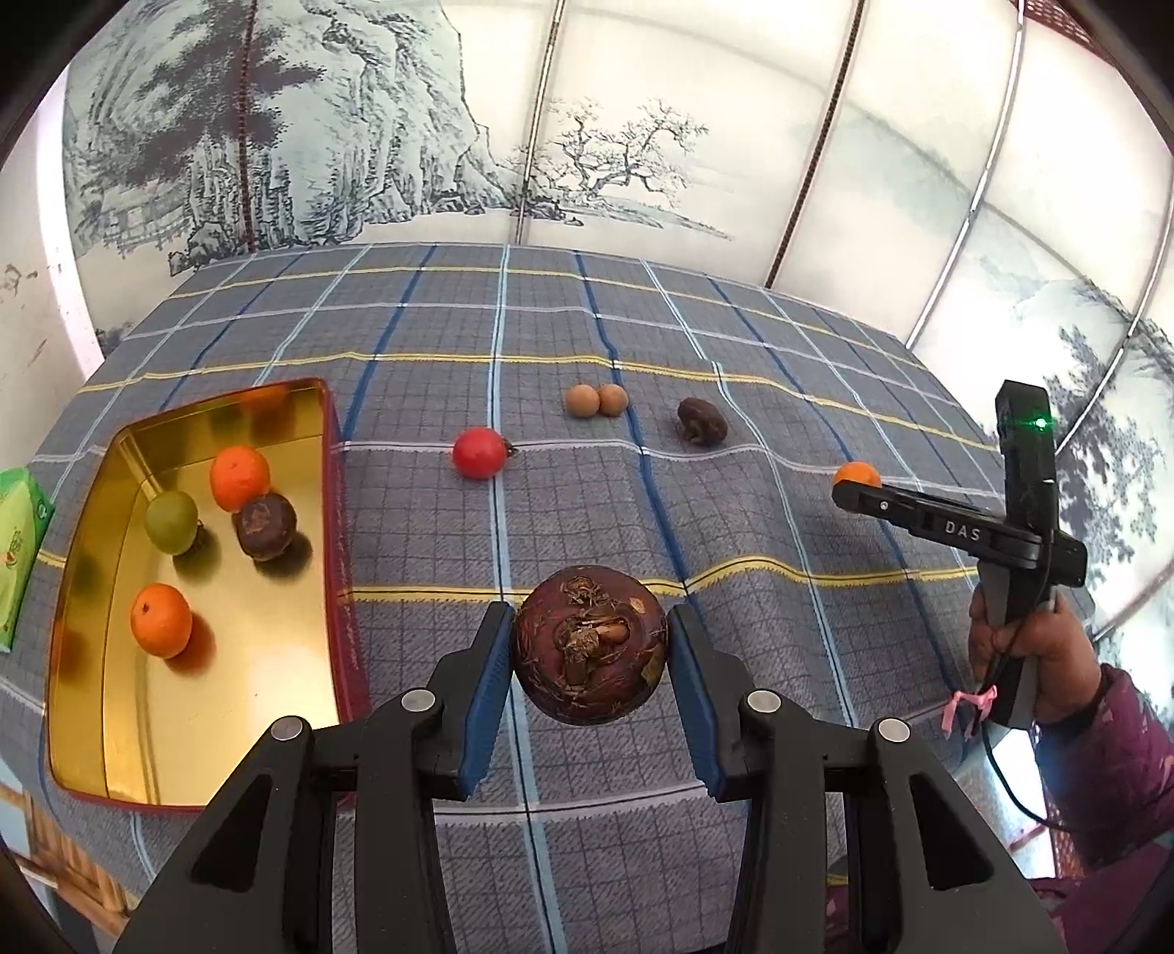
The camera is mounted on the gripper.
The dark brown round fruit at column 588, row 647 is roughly 1.5 inches across.
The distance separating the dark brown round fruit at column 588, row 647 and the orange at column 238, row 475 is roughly 8.9 inches.
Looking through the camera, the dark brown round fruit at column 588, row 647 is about 4.0 inches away.
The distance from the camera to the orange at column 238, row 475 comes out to 7.9 inches.
